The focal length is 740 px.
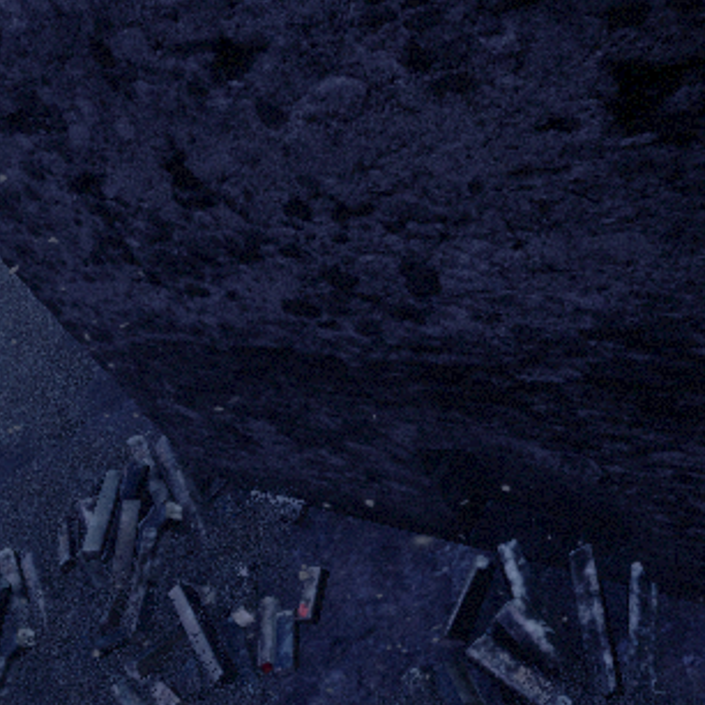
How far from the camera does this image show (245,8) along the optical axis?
3.09 metres

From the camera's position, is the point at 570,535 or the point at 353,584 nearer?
the point at 570,535

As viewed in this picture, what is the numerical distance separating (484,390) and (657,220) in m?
1.61

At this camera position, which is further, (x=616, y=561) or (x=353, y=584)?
(x=353, y=584)

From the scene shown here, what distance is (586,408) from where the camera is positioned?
13.2 ft

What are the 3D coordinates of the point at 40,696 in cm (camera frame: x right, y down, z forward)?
(-313, 346, 688)

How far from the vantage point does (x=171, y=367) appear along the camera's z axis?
20.6 feet

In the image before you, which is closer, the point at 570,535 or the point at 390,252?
the point at 390,252

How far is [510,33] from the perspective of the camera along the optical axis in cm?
266

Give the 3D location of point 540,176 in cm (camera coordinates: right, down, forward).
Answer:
(73, -67, 304)

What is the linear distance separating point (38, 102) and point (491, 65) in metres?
2.81

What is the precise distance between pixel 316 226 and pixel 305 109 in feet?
2.31

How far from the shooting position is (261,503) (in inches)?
290

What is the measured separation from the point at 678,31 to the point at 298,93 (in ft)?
4.96

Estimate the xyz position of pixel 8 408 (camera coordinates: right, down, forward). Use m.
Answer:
(-5.35, 0.91, 11.08)

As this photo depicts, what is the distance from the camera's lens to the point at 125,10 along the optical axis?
3.42 m

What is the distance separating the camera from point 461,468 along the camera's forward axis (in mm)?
5863

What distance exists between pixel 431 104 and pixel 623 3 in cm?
79

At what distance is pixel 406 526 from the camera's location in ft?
21.3

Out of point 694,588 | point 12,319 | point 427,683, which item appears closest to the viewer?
point 694,588

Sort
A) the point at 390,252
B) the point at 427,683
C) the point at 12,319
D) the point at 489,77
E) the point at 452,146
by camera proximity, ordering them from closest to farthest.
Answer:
the point at 489,77, the point at 452,146, the point at 390,252, the point at 427,683, the point at 12,319

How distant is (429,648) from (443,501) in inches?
46.0

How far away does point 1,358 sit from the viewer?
12.5m
